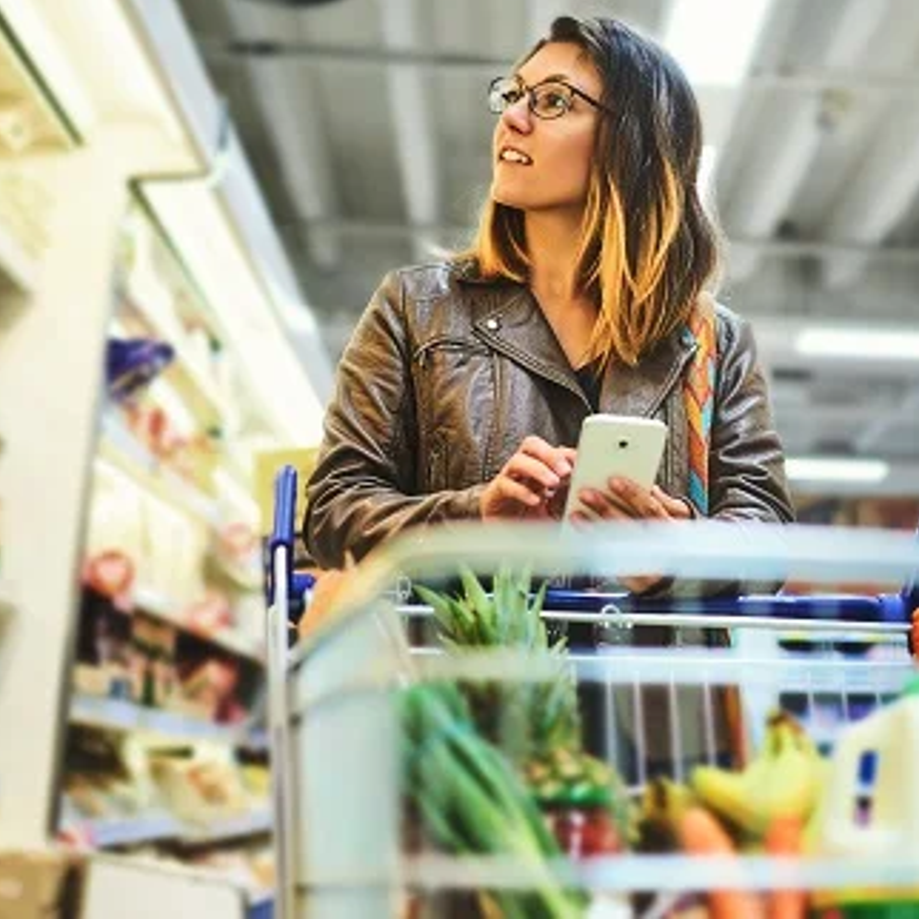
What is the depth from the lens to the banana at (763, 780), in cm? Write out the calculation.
Edge pixels: (698, 799), (805, 730)
Actual size across the view ≈ 8.1 cm
Apparent size = √((805 - 698)² + (799 - 730)²) = 127 px
Focal length ≈ 1490 px
Depth = focal length × actual size / apparent size = 1490 × 8.1 / 127 = 95.0 cm
